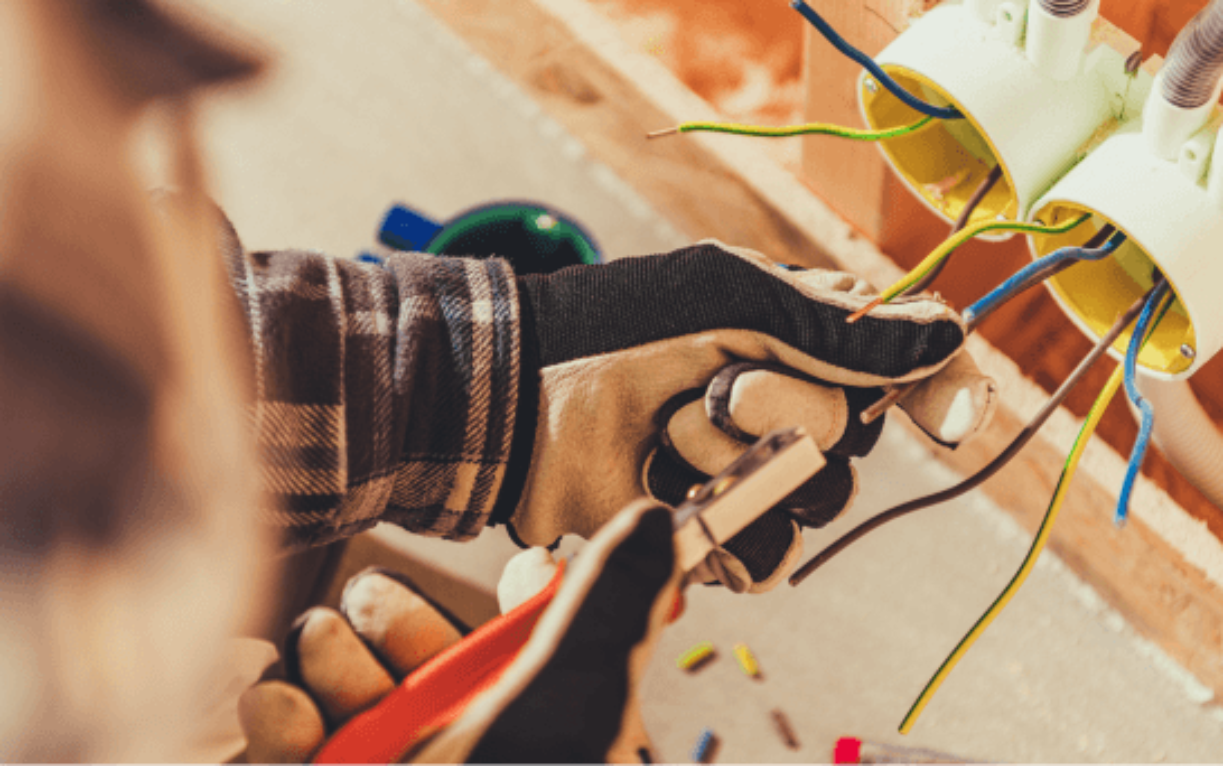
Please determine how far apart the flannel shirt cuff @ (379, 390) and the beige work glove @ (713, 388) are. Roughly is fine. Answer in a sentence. That's roughly 12 centimeters.
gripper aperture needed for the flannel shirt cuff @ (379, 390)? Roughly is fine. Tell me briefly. Maybe 10 centimeters.
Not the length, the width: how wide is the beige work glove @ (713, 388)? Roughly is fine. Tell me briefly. Somewhere near 13 centimeters.
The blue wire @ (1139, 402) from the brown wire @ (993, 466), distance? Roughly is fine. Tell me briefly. roughly 6 centimeters
